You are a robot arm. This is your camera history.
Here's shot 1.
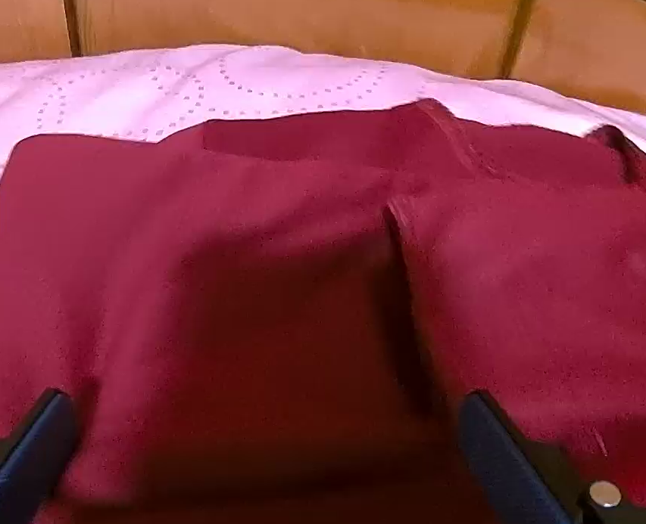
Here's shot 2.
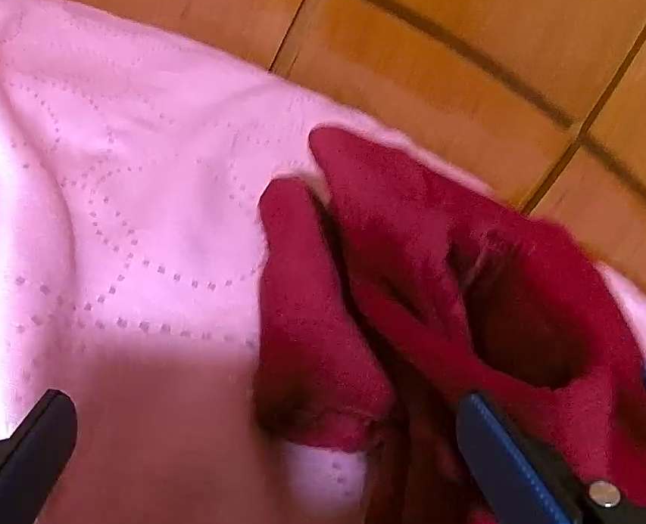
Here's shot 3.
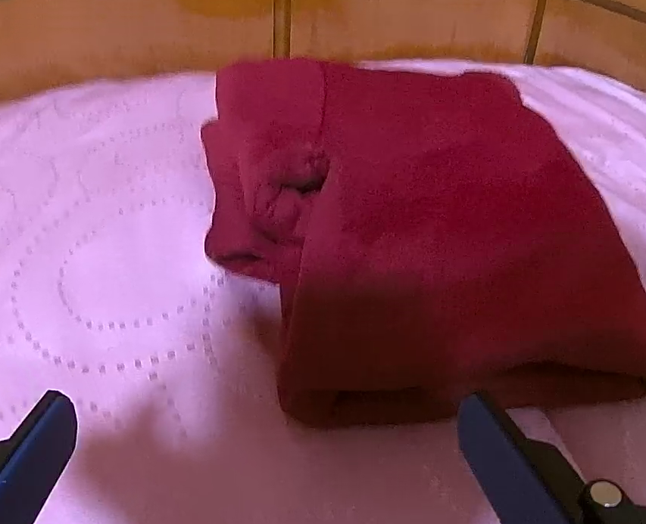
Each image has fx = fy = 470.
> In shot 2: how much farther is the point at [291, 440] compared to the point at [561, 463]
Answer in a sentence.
The depth of the point at [291, 440] minus the depth of the point at [561, 463] comes out to 7.6 centimeters.
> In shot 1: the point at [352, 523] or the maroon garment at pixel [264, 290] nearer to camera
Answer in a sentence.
In the comparison between the point at [352, 523] and the maroon garment at pixel [264, 290], the closer to the camera is the point at [352, 523].
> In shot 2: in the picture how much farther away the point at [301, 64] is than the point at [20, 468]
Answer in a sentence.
The depth of the point at [301, 64] exceeds that of the point at [20, 468] by 44.3 centimeters.
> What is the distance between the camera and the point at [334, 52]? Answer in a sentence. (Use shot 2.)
Relative to the camera, the point at [334, 52] sits at a depth of 50.4 centimeters.
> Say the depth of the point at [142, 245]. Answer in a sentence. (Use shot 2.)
Relative to the camera, the point at [142, 245] sits at a depth of 19.3 centimeters.
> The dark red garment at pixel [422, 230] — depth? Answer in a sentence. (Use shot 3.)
The distance from the camera to the dark red garment at pixel [422, 230] is 20.5 centimeters.
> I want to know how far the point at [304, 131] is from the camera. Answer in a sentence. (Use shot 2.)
The image puts the point at [304, 131] at a depth of 38.0 centimeters.
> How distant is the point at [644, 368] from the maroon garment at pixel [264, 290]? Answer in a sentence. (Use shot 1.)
The maroon garment at pixel [264, 290] and the point at [644, 368] sit about 13.8 centimeters from each other.
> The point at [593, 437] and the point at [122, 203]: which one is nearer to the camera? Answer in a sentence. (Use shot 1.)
Depth-wise, of the point at [593, 437] and the point at [122, 203], the nearer is the point at [593, 437].
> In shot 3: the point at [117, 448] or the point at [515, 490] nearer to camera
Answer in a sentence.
Between the point at [117, 448] and the point at [515, 490], the one that comes first in depth is the point at [515, 490].
